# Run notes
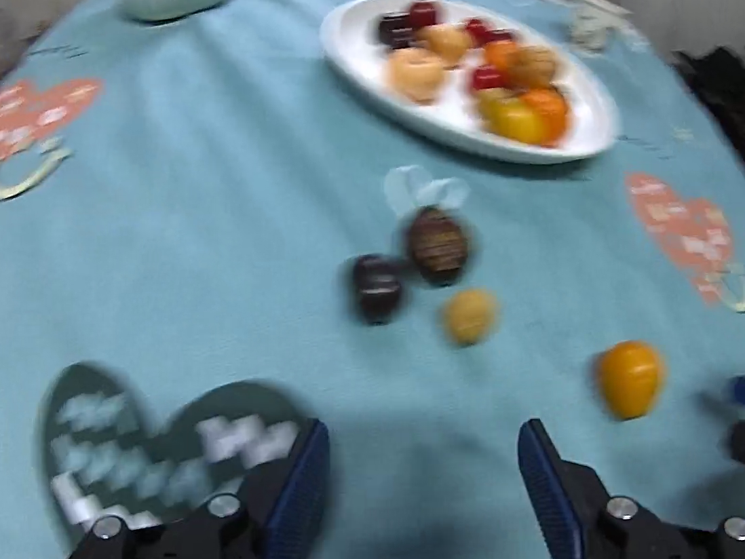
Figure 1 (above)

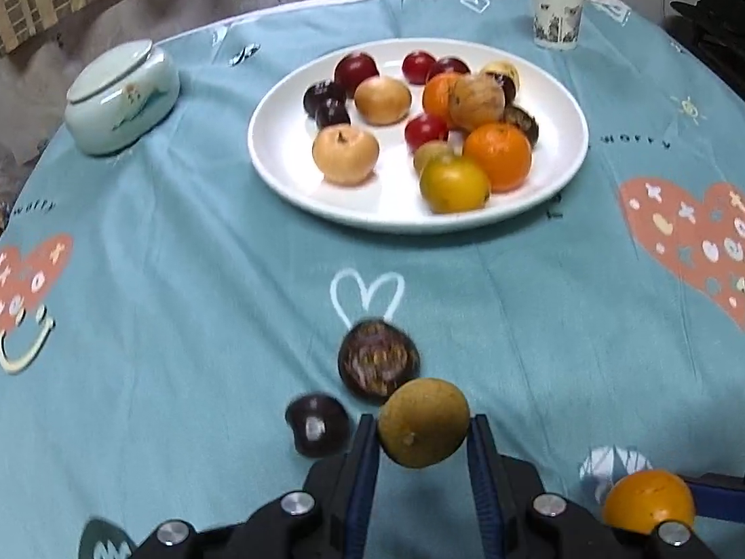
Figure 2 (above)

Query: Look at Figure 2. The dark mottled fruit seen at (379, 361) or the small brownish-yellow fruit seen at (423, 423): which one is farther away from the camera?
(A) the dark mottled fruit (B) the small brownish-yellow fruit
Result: A
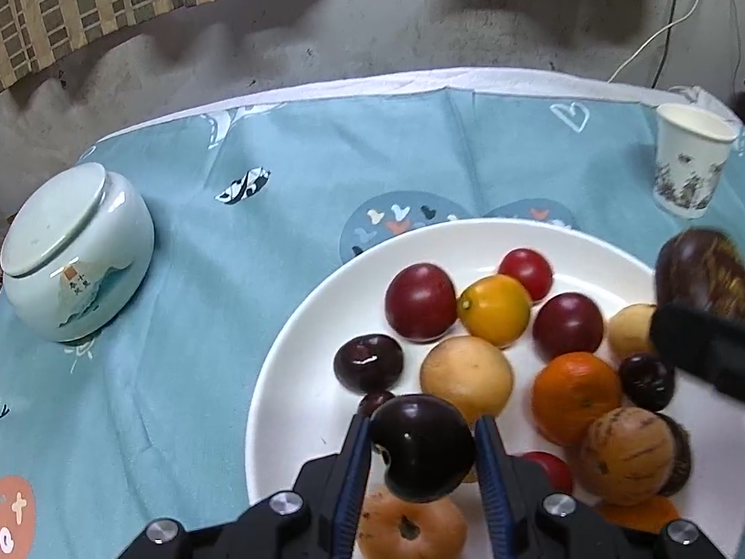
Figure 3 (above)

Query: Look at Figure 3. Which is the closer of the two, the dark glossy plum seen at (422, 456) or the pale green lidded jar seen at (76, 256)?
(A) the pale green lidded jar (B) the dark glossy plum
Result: B
